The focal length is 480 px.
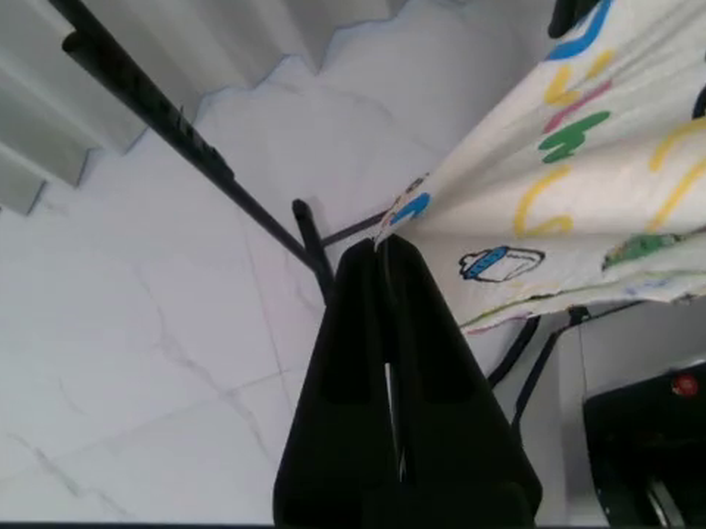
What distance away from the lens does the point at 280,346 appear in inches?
42.52

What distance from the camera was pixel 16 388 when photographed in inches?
47.66

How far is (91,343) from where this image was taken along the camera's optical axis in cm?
120.2

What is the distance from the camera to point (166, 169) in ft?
4.349

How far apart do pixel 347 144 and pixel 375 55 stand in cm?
27.6

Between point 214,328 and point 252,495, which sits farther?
point 214,328

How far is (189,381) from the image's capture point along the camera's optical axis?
1.105m

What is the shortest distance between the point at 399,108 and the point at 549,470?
34.83 inches

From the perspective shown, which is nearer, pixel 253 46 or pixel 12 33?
pixel 12 33

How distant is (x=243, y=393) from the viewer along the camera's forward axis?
1.064 metres

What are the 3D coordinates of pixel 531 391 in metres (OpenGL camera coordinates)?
(0.262, -0.187, -0.708)

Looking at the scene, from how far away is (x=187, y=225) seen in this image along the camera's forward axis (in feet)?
4.100

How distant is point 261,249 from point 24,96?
2.323ft

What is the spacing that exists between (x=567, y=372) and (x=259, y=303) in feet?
2.255

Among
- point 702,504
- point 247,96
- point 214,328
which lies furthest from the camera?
point 247,96

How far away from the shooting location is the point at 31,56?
3.454ft

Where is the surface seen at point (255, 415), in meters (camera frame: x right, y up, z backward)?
(-0.215, -0.332, -1.041)

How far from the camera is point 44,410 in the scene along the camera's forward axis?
46.01 inches

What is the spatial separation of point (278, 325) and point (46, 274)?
0.733 metres

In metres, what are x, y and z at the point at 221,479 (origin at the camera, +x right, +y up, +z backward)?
(-0.283, -0.464, -1.010)

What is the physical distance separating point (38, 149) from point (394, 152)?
0.960 metres

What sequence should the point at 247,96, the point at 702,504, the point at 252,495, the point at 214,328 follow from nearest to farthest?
1. the point at 702,504
2. the point at 252,495
3. the point at 214,328
4. the point at 247,96

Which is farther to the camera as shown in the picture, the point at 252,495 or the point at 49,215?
the point at 49,215
